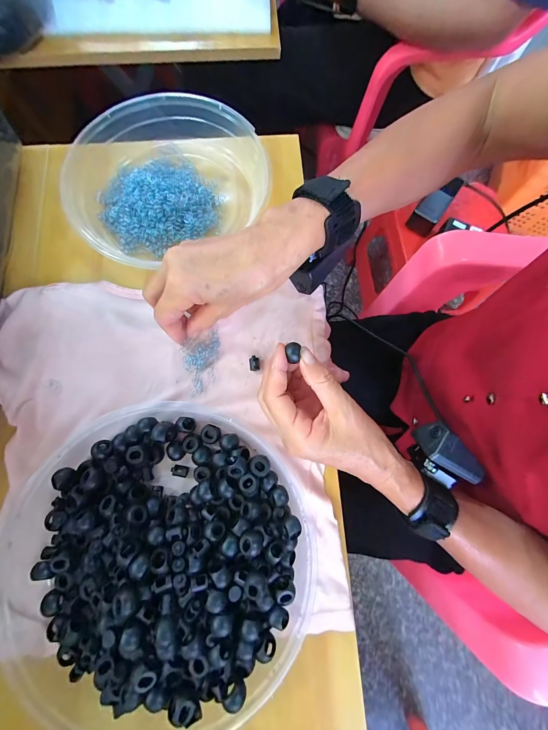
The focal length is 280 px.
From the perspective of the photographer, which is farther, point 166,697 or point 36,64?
point 36,64

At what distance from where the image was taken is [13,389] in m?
0.268

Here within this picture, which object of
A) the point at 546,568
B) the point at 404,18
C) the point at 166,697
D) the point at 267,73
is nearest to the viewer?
the point at 166,697

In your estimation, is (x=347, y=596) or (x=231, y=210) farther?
(x=231, y=210)

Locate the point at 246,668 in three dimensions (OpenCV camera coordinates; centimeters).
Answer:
(-2.0, 22.5, 21.0)

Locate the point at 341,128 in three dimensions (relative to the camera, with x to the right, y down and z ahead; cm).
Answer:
(14.0, -49.0, 58.8)

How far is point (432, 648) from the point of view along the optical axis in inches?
26.88

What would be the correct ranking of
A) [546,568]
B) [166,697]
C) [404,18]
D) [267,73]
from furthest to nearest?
[267,73], [404,18], [546,568], [166,697]

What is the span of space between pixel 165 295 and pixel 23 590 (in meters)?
0.276

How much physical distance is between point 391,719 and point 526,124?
3.482 ft

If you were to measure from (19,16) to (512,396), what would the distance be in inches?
30.02

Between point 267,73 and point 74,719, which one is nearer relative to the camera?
point 74,719

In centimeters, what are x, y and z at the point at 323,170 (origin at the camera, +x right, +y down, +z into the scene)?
(11.6, -45.4, 66.1)

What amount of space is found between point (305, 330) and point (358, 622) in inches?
31.61

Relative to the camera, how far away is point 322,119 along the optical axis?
0.573 metres

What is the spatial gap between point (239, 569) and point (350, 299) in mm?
787

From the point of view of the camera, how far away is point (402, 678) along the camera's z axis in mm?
663

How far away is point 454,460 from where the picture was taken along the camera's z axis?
0.242m

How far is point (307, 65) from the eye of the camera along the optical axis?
0.470 meters

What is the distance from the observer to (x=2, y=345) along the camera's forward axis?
27.5 centimetres

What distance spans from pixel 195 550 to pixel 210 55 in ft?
2.184

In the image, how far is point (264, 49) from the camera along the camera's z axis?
43.8 centimetres

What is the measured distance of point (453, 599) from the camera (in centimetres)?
35.5
